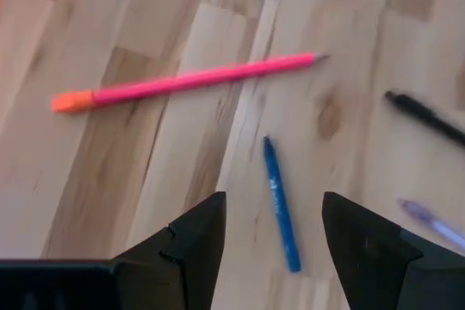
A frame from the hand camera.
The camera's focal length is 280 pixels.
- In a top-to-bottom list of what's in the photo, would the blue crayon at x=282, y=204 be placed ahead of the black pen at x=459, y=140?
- No
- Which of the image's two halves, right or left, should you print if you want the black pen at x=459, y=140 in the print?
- Right
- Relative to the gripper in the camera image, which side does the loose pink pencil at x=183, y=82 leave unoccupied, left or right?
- Right
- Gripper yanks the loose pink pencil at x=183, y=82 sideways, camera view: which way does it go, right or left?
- Right
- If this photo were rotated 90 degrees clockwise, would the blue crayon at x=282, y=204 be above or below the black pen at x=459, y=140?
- Above
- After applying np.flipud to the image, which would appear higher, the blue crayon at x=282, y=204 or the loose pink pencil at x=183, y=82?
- The blue crayon
